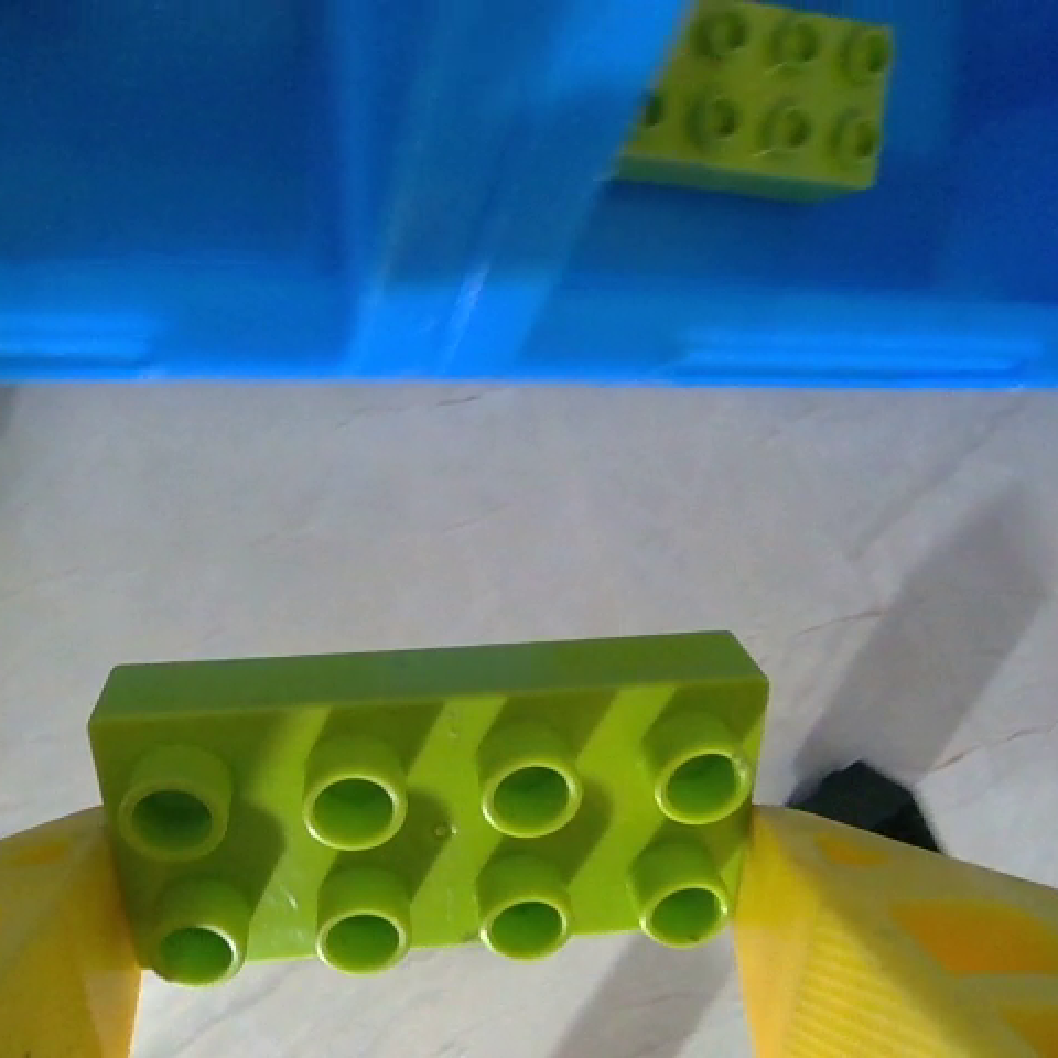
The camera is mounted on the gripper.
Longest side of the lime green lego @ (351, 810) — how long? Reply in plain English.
I'd say 2.4in.
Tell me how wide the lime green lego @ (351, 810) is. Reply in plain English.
I'd estimate 1.2in.
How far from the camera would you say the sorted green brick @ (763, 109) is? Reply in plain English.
About 6.7in from the camera.
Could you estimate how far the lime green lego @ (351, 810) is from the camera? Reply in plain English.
Somewhere near 3.3in.
